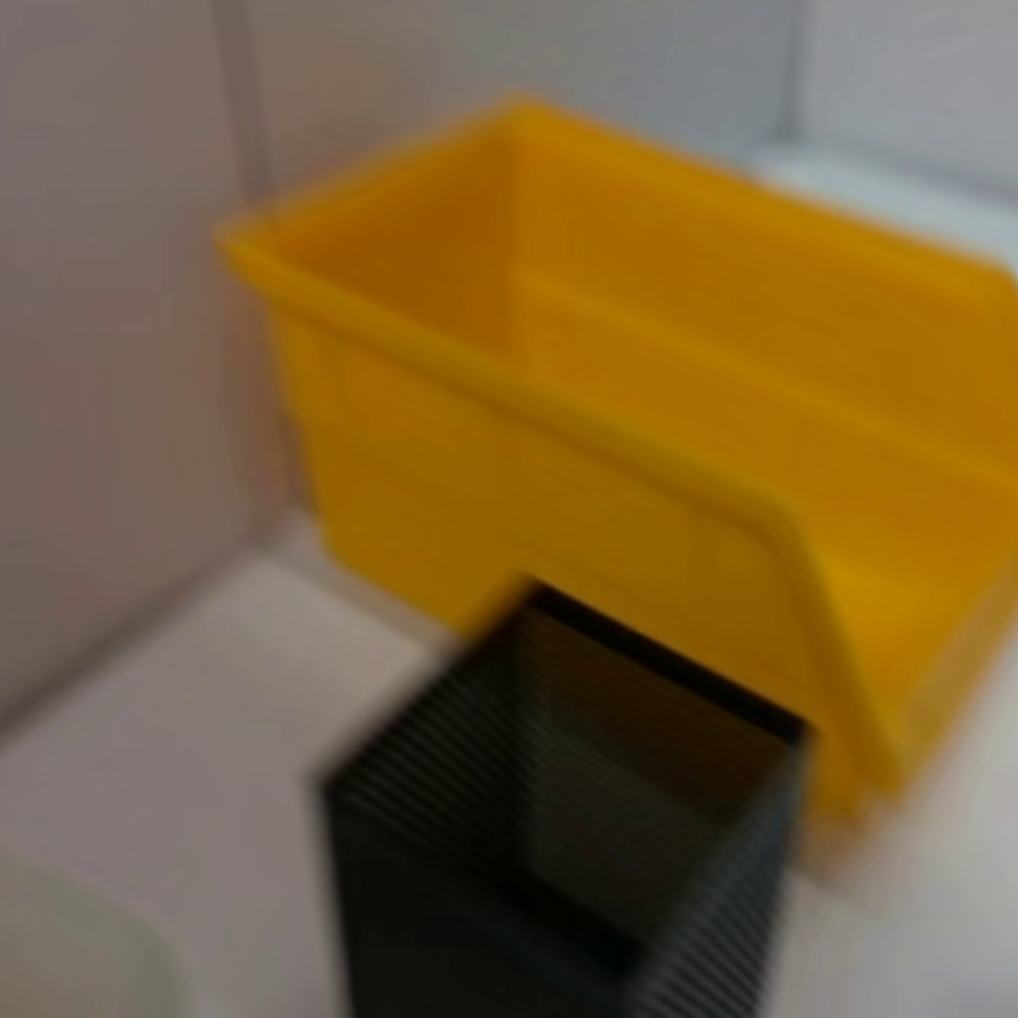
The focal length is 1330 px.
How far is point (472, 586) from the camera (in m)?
0.409
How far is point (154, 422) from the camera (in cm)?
40.2
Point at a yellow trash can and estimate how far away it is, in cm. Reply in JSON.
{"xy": [657, 404], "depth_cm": 48.3}
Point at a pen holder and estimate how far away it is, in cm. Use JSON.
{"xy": [569, 843], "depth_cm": 32.8}
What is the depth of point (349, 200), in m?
0.403
